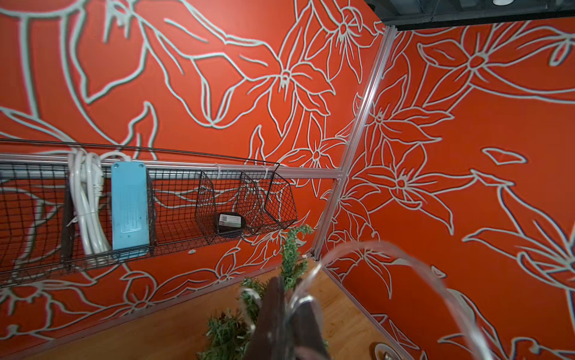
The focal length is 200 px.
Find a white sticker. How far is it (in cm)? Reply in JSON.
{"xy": [228, 220], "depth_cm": 51.6}
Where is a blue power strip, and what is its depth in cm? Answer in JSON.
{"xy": [130, 231], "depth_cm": 34.9}
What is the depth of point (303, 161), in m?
0.740
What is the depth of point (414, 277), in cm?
68.9
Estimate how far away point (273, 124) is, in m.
0.604
